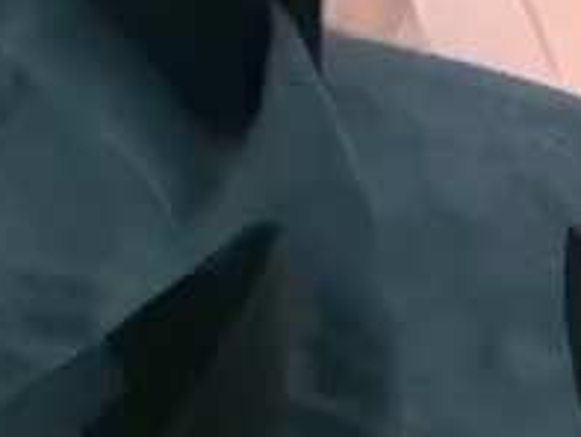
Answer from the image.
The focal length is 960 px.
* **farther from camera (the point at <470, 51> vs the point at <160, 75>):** point at <470, 51>
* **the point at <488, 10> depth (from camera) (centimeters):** 24.0
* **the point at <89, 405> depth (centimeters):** 6.8
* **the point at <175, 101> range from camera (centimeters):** 14.7
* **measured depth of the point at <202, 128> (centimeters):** 14.6
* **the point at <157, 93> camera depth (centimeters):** 14.9
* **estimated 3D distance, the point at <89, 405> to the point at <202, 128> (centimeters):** 8.2
